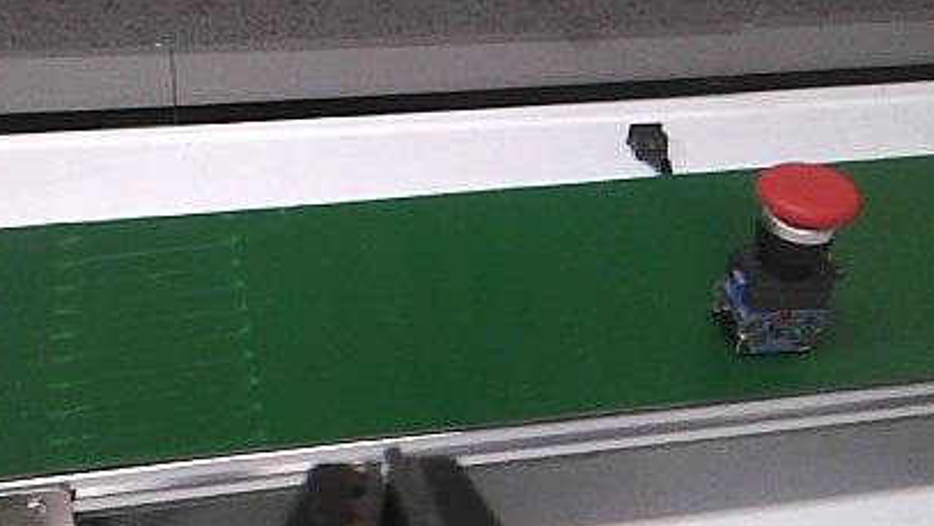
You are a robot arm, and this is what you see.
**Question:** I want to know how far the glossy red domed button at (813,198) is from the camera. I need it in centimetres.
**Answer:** Looks like 44.1cm.

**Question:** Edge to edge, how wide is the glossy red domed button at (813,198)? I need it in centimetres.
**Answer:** About 3.9cm, judging by the image.

